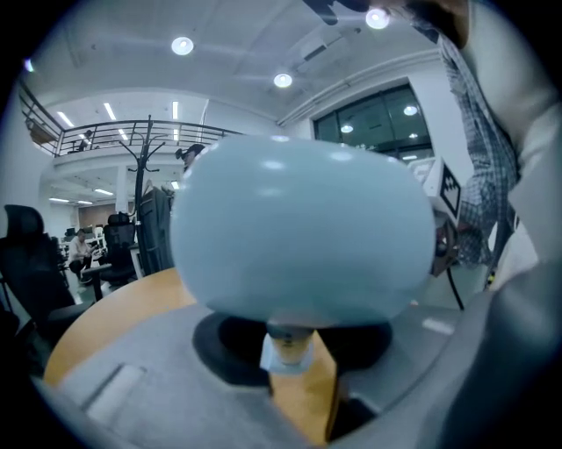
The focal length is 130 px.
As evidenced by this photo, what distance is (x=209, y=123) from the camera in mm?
2801

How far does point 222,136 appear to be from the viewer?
3.010 m

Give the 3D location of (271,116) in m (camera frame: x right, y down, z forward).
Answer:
(-0.458, -3.606, 3.759)

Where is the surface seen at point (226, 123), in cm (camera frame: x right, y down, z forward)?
(-168.7, -283.0, 305.7)

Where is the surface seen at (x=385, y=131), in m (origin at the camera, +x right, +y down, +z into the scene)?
(2.454, -2.224, 2.399)

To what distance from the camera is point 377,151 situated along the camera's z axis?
2.625m

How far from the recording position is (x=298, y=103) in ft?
11.194

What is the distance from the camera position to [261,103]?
10.927 ft

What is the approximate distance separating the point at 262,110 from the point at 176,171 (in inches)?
127.35

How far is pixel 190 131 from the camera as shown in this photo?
2.530 meters

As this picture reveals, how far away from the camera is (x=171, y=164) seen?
2.249 meters

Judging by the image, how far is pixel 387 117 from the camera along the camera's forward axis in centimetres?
222.8

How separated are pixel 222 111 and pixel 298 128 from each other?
2451 mm

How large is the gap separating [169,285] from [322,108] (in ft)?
15.608

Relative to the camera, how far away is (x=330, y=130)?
3495 mm
